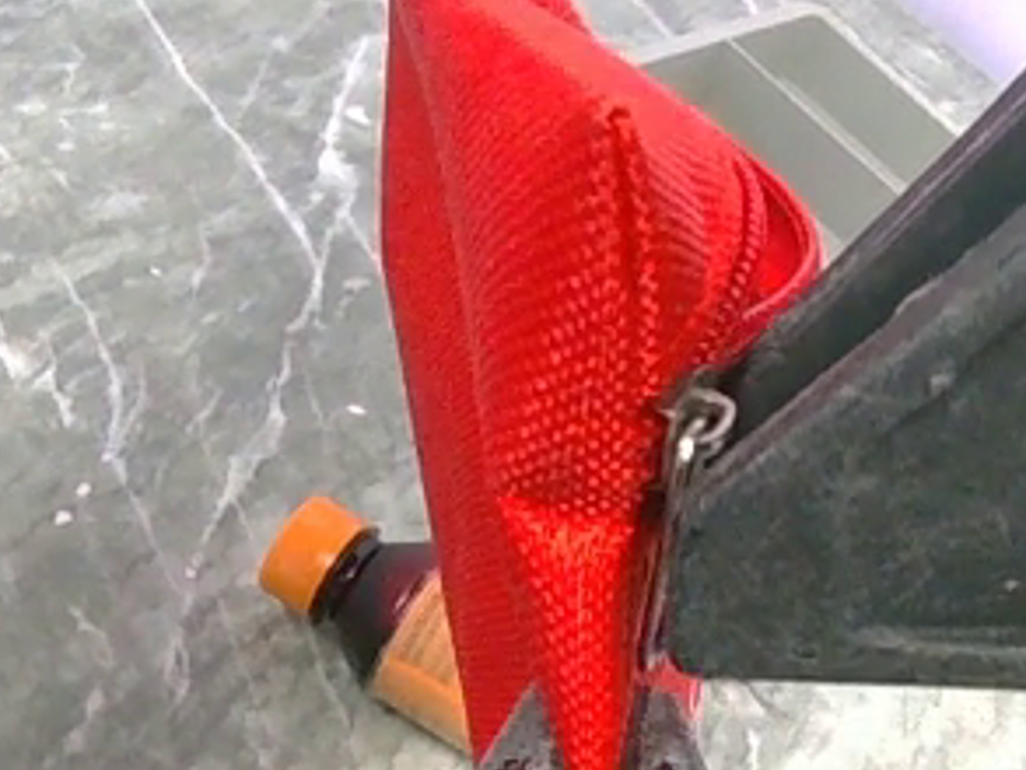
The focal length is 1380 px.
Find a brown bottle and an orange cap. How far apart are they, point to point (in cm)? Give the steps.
Brown bottle: pixel (362, 586), depth ≈ 34.6 cm
Orange cap: pixel (313, 537), depth ≈ 34.8 cm
Offset in the image plane ≈ 1.8 cm
Depth offset = 34.8 − 34.6 = 0.2 cm
Total distance = √(offset in the image plane² + depth offset²) = √(1.8² + 0.2²) = 1.8 cm
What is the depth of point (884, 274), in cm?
11.4
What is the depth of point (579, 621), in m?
0.12
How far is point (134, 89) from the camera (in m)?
0.46
